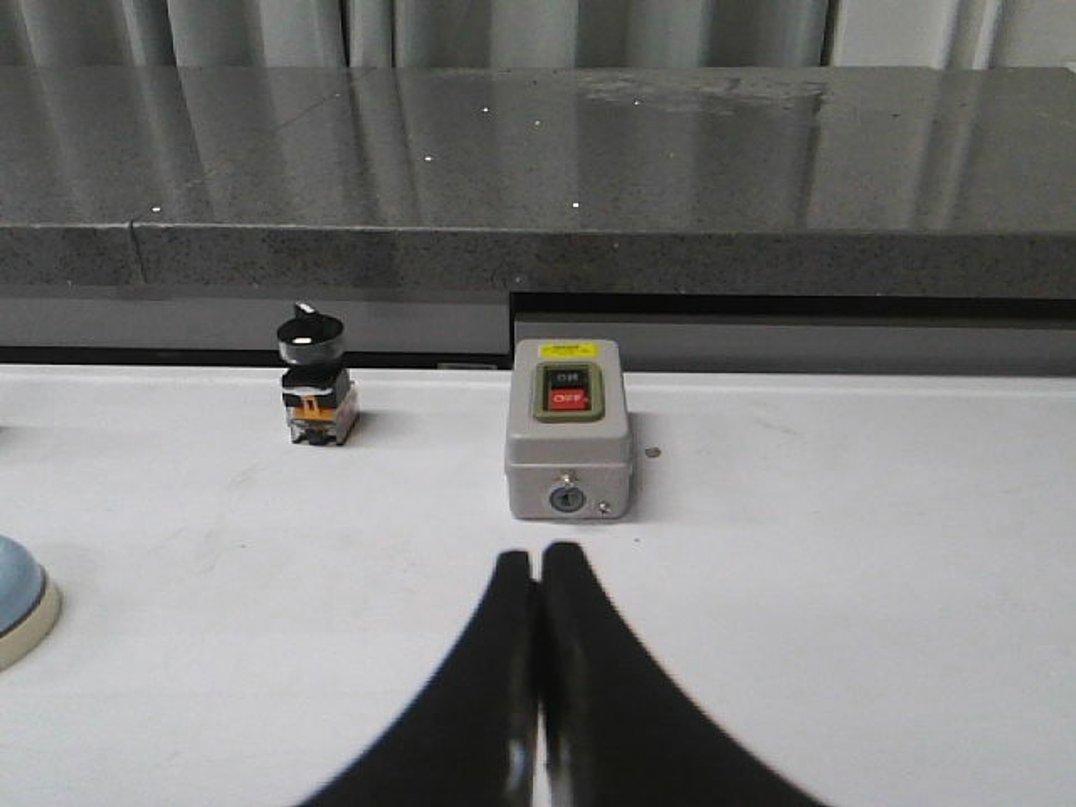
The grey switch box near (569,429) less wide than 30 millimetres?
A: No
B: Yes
A
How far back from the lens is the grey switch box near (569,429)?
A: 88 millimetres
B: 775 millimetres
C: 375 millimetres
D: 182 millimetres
C
